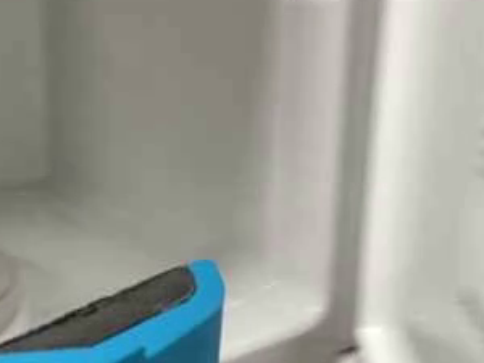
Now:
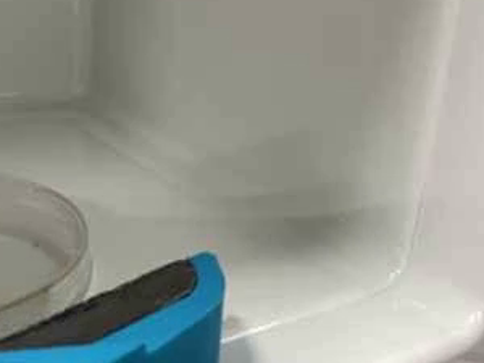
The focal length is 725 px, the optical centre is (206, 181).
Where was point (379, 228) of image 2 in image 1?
[254, 254]
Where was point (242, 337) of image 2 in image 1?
hidden
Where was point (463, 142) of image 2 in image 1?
[295, 188]
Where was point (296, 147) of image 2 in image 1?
[197, 203]
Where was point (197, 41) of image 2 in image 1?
[124, 129]
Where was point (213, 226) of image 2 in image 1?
[142, 268]
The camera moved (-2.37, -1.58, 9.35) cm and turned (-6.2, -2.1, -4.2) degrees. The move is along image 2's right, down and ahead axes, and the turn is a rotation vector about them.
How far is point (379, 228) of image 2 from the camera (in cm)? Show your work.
Same point in image 1: (254, 254)
Lens distortion: small
With the camera's turn undone = (254, 254) rotated by (6.2, 2.1, 4.2) degrees = (278, 180)
Shift in x = 278 - 379 = -101 px
Pixels from centre = 278 - 206 = 72 px
Depth = (focal length * move right - pixels from centre * move ahead) / shift = (725 * (-2.37) - 72 * 9.35) / (-101) = (-1718.25 - 673.2) / (-101) = -2391.45 / (-101) = 23.7 cm
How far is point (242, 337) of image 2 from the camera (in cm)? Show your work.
Same point in image 1: hidden, so can't triangulate
Depth ~ 20.5 cm
